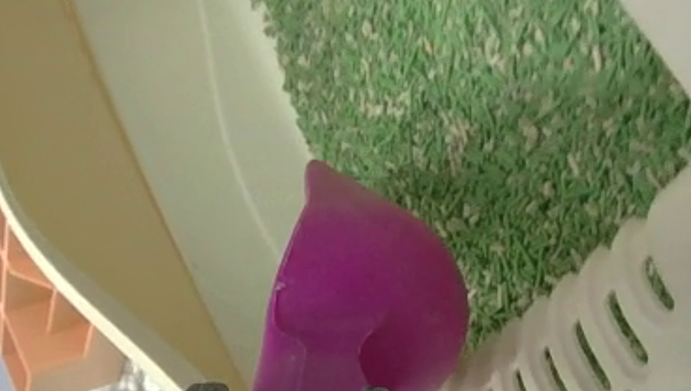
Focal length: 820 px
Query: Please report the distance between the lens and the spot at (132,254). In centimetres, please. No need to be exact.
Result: 32 centimetres.
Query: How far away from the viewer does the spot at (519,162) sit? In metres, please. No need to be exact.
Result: 0.28 metres.
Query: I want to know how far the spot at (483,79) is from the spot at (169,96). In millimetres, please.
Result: 160 millimetres.
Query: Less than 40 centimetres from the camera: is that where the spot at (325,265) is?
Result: Yes.
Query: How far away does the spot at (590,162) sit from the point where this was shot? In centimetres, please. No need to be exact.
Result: 25 centimetres.
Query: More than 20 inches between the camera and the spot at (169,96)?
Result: No.
